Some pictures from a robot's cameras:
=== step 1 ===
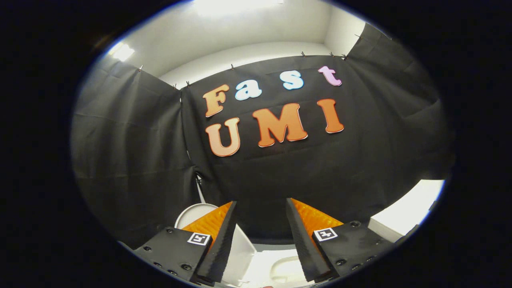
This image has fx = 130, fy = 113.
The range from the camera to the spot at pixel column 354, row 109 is 86.2 cm.
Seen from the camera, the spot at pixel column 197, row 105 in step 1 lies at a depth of 111.3 cm.
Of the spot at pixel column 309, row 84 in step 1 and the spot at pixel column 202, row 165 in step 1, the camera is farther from the spot at pixel column 202, row 165 in step 1.
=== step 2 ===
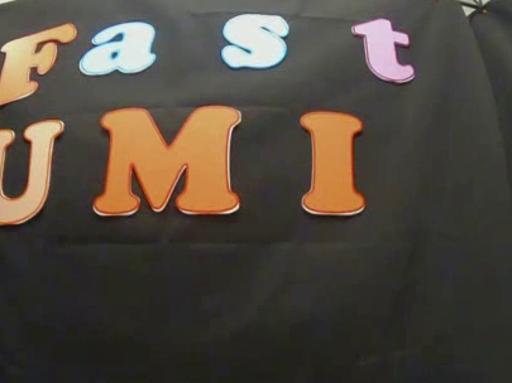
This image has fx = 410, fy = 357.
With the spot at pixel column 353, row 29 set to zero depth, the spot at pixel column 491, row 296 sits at -22.6 cm.
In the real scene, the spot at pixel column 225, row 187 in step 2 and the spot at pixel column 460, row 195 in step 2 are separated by 64.5 cm, point to point.
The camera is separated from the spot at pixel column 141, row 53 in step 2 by 115.2 cm.
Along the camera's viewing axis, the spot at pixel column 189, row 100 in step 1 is 113.7 cm out.
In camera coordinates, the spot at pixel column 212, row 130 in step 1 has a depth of 108.8 cm.
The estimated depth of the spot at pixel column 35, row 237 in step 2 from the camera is 103.7 cm.
